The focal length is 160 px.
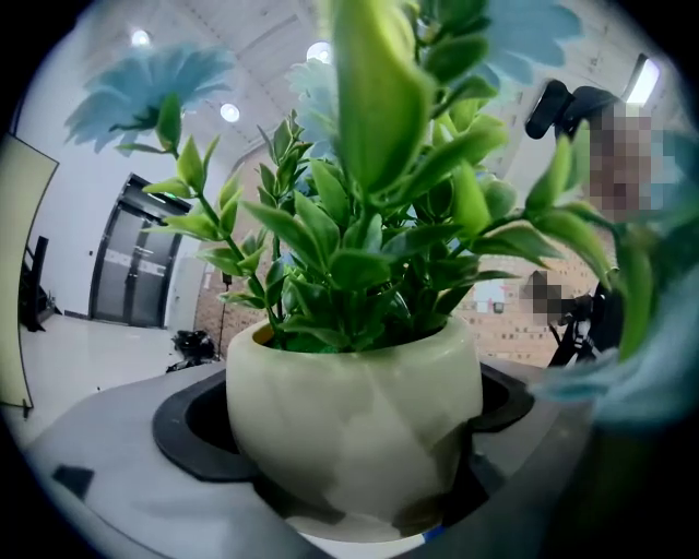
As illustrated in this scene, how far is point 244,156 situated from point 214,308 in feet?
15.453

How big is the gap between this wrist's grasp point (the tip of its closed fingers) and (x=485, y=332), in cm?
171.2

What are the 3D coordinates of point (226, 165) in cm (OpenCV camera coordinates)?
(-391.4, -350.0, 378.2)

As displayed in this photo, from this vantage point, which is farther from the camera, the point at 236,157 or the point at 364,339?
the point at 236,157

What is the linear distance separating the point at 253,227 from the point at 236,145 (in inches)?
159.82

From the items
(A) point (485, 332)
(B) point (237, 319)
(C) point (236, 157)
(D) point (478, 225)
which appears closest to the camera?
(D) point (478, 225)

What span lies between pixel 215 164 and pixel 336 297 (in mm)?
6292

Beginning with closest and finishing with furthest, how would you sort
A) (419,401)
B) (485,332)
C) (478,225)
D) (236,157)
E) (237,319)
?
(419,401) → (478,225) → (485,332) → (237,319) → (236,157)

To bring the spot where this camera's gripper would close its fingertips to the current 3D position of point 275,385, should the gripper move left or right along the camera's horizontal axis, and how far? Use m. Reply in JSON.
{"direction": "left", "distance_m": 0.037}

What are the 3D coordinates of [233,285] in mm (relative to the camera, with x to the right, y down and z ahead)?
(-2129, 133, 2564)

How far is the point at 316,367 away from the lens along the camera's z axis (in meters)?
0.056

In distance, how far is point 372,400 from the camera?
5.0 cm

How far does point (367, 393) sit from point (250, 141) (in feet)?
22.936

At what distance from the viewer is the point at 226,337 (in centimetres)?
236.7

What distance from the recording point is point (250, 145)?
154.41 inches

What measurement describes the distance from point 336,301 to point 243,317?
9.557 ft

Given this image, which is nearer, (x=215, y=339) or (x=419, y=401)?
(x=419, y=401)

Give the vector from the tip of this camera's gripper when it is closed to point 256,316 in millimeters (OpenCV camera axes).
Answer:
(-1452, 516, 2119)

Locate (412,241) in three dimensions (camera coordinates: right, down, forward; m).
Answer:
(0.027, -0.017, 0.073)

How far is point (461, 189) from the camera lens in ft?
0.224

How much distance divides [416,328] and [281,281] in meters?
0.090

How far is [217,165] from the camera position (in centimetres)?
353.7

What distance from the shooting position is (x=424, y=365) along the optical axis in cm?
5.7

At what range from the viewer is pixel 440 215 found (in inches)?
3.34

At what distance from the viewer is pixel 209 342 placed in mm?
2415

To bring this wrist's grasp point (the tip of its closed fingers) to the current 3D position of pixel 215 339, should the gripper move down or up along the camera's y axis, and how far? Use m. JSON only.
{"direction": "down", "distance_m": 1.085}

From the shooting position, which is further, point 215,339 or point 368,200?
point 215,339
